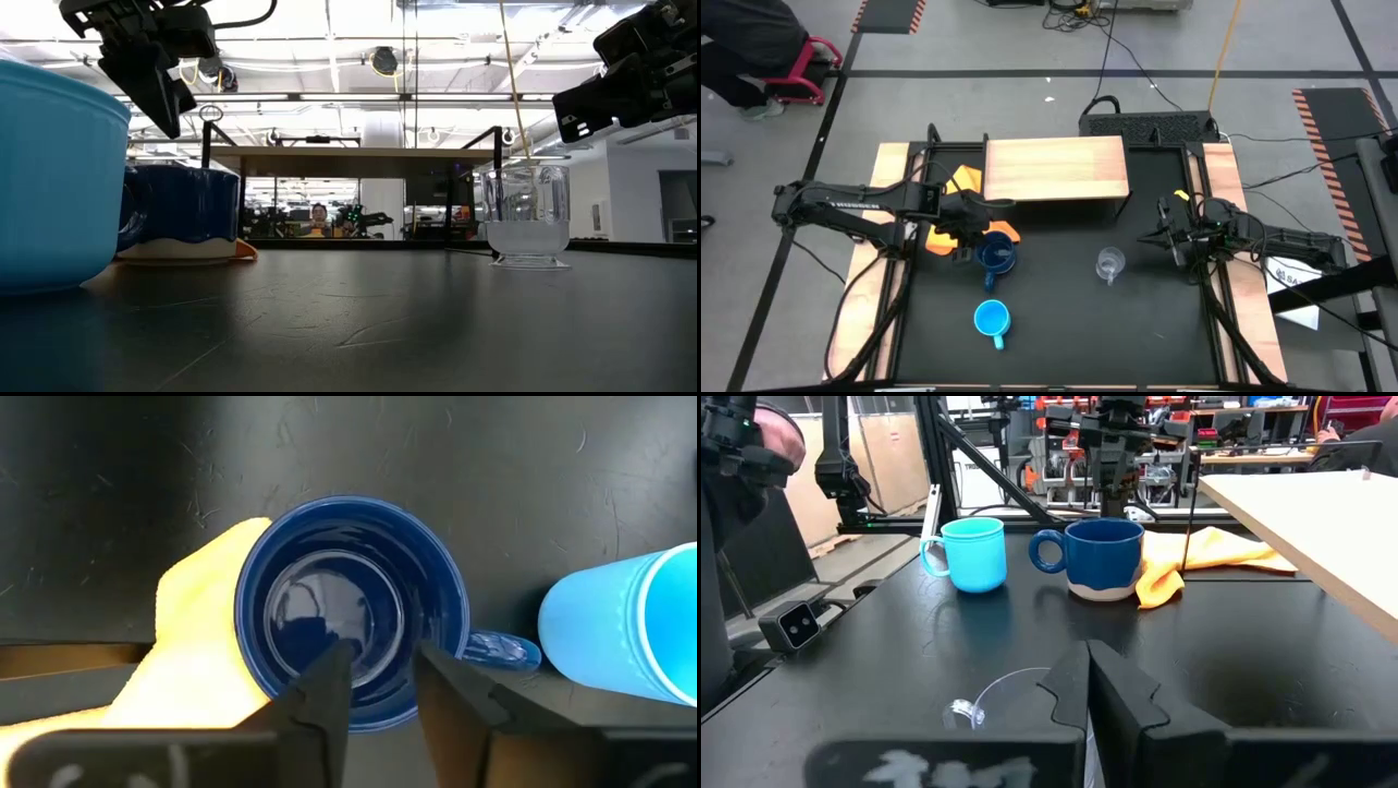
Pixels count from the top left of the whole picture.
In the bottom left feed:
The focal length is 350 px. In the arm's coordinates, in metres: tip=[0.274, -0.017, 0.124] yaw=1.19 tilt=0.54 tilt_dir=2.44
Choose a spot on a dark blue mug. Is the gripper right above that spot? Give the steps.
Dark blue mug: pixel (351, 609)
Where the gripper would land: (330, 655)
Offset right in the picture ≈ 0.014 m
Offset up in the picture ≈ 0.030 m
Picture right, in the arm's axes = (cos(yaw), sin(yaw)) = (cos(1.19), sin(1.19)) = (0.372, 0.928)
Picture up, in the arm's axes = (-sin(yaw), cos(yaw)) = (-0.928, 0.372)
Move = offset right · picture right + offset up · picture up = 0.014 · (0.372, 0.928) + 0.030 · (-0.928, 0.372) = (-0.023, 0.024) m
New position = tip + move = (0.274, -0.017) + (-0.023, 0.024) = (0.251, 0.007) m
Distance to move = √((-0.023)² + 0.024²) = 0.033 m
Lined up (within 0.02 m)? 0.033 ≥ 0.02, so no
